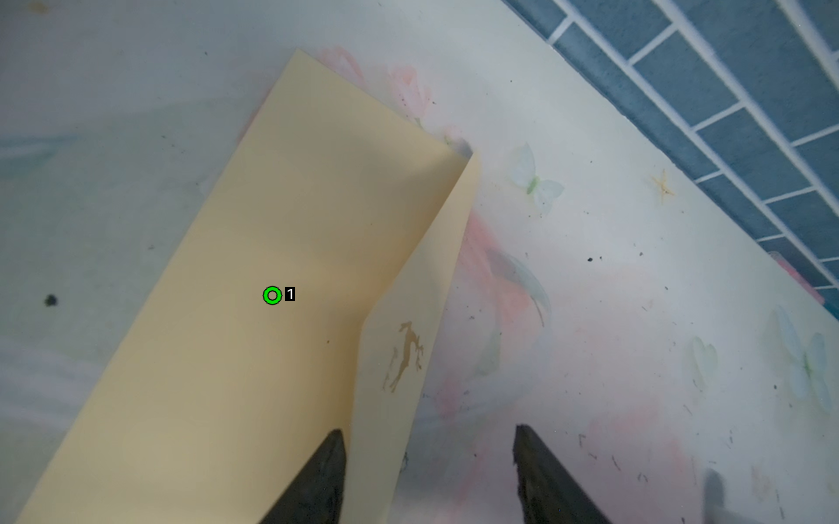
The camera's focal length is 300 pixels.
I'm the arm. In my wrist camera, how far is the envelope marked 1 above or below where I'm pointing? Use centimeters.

Up by 2.5 centimeters.

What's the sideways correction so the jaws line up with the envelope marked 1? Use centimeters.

Left by 6.2 centimeters.

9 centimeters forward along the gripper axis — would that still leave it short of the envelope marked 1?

Nope.

